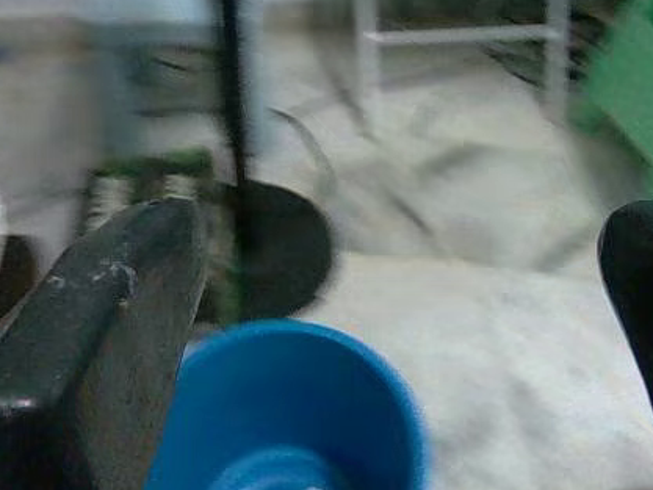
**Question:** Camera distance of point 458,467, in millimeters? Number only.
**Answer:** 825

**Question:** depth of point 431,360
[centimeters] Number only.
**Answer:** 90.6

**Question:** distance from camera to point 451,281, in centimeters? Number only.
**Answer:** 98.7

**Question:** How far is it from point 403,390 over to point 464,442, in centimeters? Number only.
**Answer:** 26.4

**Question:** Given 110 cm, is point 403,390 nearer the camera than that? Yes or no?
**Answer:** yes

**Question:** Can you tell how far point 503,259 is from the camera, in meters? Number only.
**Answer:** 1.022

